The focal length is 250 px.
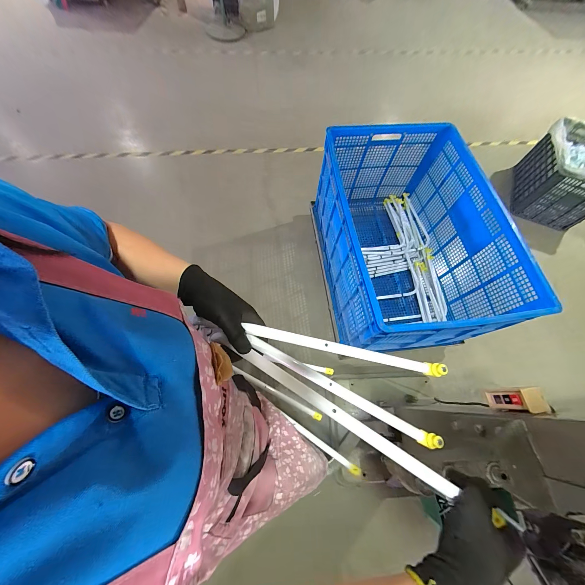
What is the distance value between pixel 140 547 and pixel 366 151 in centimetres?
153.5

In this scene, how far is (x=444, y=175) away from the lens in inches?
52.44

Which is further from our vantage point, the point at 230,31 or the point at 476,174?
the point at 230,31

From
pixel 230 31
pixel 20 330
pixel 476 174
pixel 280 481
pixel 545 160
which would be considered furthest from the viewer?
pixel 230 31

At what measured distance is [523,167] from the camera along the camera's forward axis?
182.9 cm

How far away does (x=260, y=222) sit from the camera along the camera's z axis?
6.827ft

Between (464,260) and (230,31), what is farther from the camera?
(230,31)

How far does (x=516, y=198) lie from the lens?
181.3 centimetres

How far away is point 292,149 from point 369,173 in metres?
0.772

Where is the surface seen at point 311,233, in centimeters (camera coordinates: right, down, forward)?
(12.0, -38.3, 158.7)

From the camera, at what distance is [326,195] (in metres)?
1.288

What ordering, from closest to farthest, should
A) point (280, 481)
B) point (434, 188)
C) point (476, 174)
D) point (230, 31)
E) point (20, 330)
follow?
point (20, 330), point (280, 481), point (476, 174), point (434, 188), point (230, 31)

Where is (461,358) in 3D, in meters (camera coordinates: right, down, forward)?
(0.956, 0.376, 1.392)

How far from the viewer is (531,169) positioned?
174.5 cm

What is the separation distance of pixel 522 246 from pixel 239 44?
2.320 metres

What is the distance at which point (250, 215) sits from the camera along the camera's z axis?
6.705ft

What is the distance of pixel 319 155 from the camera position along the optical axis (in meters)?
1.949

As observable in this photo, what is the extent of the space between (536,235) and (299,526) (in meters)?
2.367

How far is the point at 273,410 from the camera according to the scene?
0.679 meters

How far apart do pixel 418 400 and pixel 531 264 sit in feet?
2.464

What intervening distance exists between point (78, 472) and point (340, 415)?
26.4 centimetres

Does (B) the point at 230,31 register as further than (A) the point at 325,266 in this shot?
Yes

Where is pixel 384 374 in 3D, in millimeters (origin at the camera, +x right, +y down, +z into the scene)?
(485, 436, 1300)
